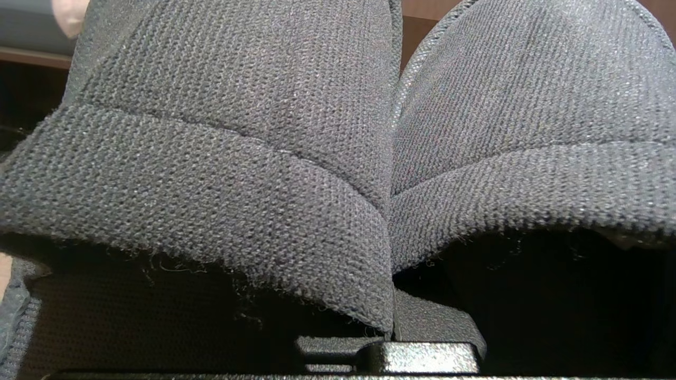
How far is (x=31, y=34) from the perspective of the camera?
2.343 ft
